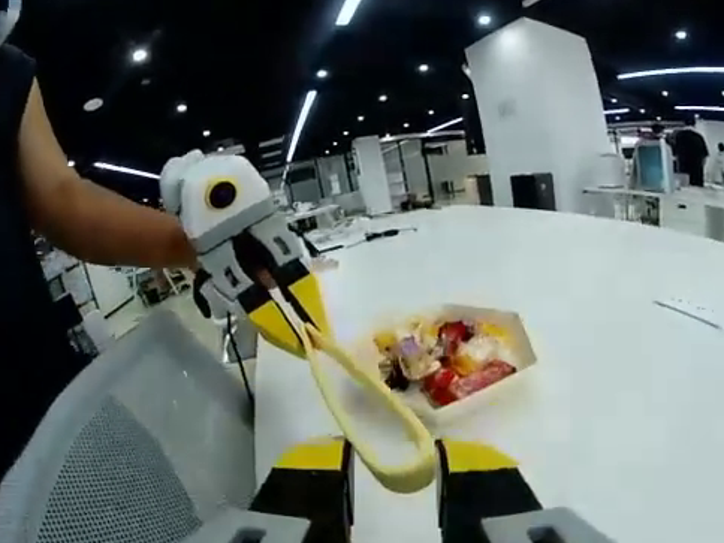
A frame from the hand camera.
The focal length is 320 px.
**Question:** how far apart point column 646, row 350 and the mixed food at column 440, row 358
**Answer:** Just about 0.25 m.

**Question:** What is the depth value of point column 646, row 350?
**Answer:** Around 0.24 m.

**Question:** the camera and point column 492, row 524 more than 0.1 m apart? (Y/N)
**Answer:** N

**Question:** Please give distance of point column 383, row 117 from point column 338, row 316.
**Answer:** ~5.97 m

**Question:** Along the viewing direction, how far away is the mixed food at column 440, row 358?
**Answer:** Estimated at 0.32 m.

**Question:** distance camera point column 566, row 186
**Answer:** 2.38 m or so.

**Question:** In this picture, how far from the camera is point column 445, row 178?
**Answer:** It's roughly 5.55 m from the lens.

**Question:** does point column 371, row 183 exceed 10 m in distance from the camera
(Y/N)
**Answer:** N

